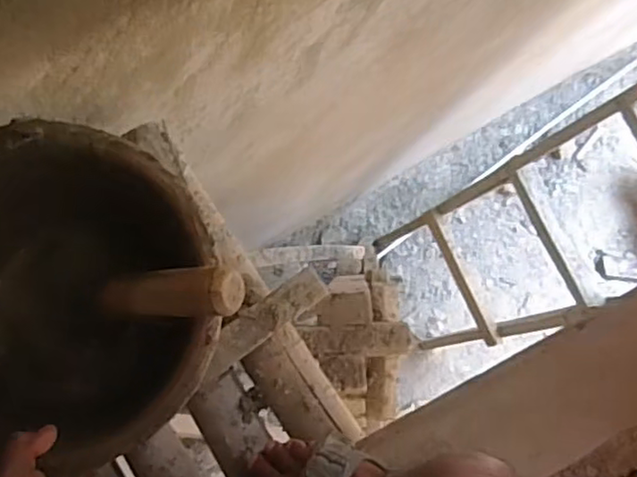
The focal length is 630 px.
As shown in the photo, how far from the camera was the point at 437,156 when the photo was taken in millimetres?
2878

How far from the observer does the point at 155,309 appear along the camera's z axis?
1.440ft

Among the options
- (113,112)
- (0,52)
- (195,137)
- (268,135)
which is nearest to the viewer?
(0,52)

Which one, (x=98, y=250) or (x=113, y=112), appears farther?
(x=113, y=112)

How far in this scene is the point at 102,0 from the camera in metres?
0.507

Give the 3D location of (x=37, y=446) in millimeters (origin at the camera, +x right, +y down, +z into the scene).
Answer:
(-189, 140, 399)

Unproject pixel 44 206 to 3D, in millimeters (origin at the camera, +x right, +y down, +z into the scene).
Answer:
(-258, -30, 567)

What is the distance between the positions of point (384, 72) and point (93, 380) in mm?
814

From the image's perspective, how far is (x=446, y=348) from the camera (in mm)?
2821

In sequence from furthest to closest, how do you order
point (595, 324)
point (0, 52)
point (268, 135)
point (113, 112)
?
point (268, 135)
point (113, 112)
point (595, 324)
point (0, 52)

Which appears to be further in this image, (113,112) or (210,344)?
(113,112)

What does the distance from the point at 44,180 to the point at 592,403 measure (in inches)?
21.30

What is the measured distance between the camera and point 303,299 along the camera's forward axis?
0.616 metres

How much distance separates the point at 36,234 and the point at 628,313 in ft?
1.825

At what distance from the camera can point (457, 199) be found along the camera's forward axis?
2.295m

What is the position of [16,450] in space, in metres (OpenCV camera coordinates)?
(-0.197, 0.138, 0.385)

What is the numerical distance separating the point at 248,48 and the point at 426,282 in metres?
2.176

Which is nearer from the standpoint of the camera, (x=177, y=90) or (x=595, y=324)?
(x=595, y=324)

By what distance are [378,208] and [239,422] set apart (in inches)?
89.18

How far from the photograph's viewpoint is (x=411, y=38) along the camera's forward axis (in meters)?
1.103

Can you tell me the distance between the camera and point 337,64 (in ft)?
3.286

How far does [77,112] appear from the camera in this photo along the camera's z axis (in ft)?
2.127

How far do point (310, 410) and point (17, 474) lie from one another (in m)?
0.312
